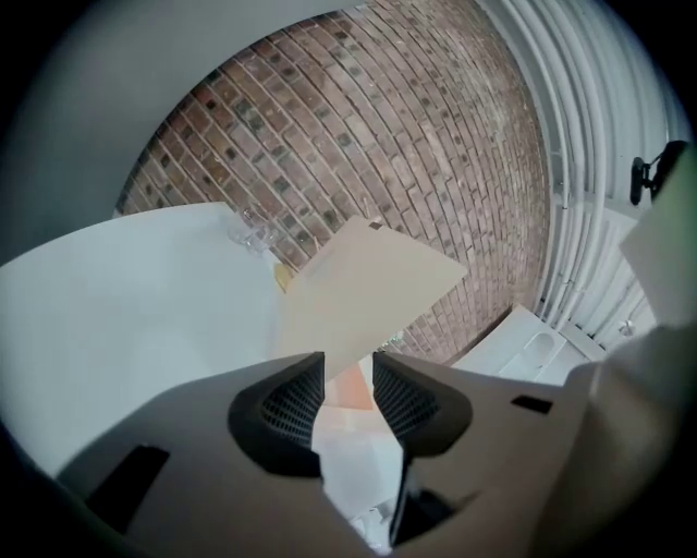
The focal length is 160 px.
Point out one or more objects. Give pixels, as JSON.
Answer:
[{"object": "raised cover", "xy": [365, 289]}]

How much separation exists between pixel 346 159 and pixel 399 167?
18.3cm

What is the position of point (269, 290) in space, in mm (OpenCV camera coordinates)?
(-191, 41, 379)

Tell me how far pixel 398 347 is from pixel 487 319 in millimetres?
892

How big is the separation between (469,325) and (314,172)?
139.3cm

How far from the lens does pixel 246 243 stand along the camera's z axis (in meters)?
0.398

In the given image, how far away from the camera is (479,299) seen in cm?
94.2

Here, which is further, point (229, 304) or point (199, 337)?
point (229, 304)

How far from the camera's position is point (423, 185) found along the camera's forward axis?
53.7 centimetres

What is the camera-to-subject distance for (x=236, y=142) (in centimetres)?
35.3

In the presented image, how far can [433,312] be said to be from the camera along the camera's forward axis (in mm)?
863

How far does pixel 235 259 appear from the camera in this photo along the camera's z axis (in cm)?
33.2

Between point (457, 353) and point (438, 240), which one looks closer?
point (438, 240)

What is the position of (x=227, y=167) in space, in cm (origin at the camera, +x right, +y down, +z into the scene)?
(-36.2, -32.0, 37.7)

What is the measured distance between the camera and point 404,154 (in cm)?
47.4

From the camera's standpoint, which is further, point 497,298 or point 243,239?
point 497,298

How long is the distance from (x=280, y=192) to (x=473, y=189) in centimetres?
78.4

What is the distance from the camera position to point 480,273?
2.706 feet
